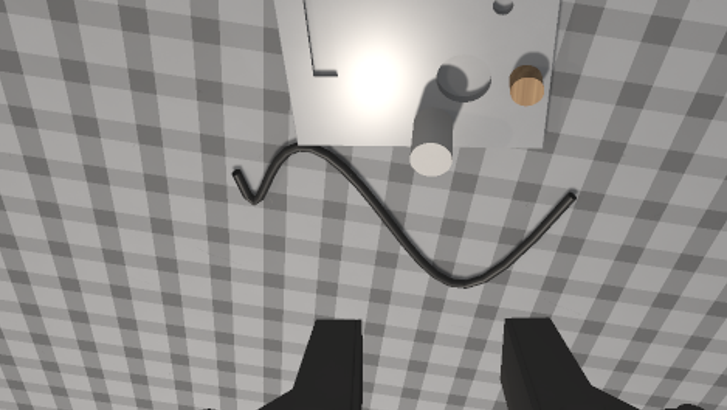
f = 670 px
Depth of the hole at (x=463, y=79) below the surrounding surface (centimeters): 0.6
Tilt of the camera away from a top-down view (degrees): 43
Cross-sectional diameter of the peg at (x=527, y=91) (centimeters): 1.9
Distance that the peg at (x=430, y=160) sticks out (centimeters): 3.6
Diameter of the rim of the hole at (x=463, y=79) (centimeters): 3.2
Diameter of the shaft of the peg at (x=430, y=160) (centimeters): 2.4
